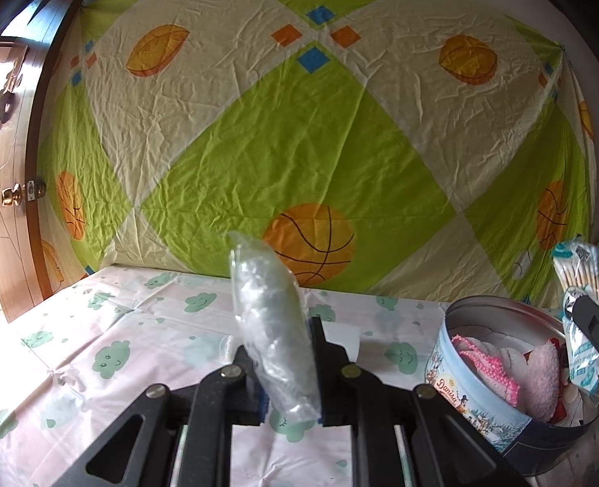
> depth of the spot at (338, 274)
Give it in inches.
Approximately 16.0 in.
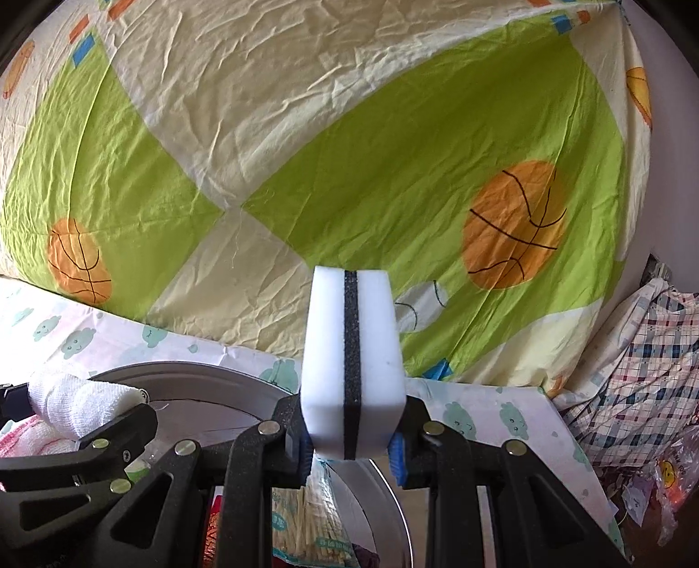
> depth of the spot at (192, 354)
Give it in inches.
Approximately 11.3 in.
